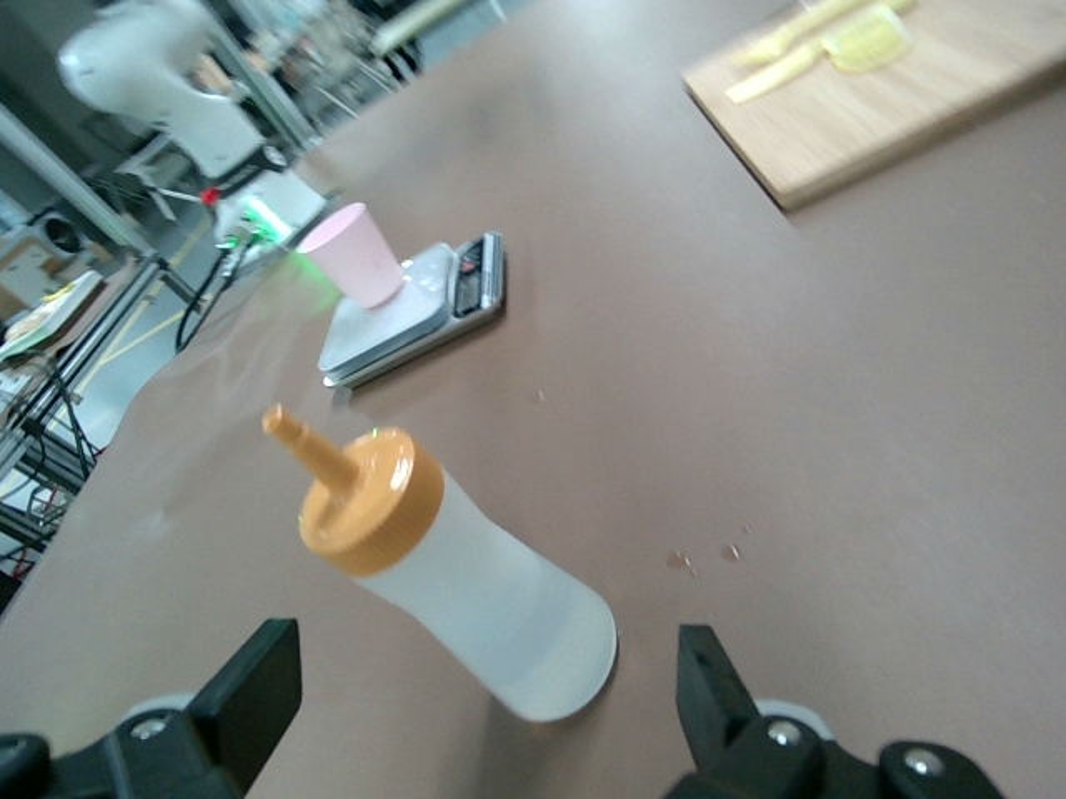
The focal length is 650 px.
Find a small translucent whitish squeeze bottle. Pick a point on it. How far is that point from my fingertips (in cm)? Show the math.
Where the fingertips would meet: pixel (494, 636), depth ≈ 16.4 cm
Small translucent whitish squeeze bottle: pixel (387, 515), depth ≈ 21.1 cm
Forward = object depth − fingertip depth = 21.1 − 16.4 = 4.7 cm
Right of the fingertips ≈ -3.8 cm
Down from the fingertips ≈ -2.3 cm
Distance = √(forward² + right² + down²) = √(4.7² + (-3.8)² + (-2.3)²) = 6.5 cm
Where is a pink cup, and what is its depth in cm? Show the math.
Location: (350, 248)
Opposite edges: (323, 219), (396, 292)
Size in pixels = √((396 − 323)² + (292 − 219)²) = 103 px
Actual size ≈ 10.4 cm
Depth = focal length × actual size ÷ size in pixels = 650 × 10.4 ÷ 103 = 65.6 cm
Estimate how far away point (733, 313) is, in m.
0.436
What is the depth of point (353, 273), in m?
0.618
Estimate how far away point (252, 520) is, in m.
0.566
